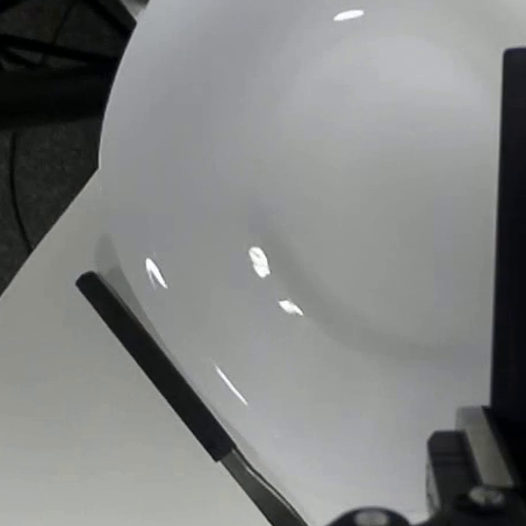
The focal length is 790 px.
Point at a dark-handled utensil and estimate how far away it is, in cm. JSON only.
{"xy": [524, 233], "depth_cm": 16.4}
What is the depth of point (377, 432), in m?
0.327
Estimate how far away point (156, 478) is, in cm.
43.0
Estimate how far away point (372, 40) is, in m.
0.284
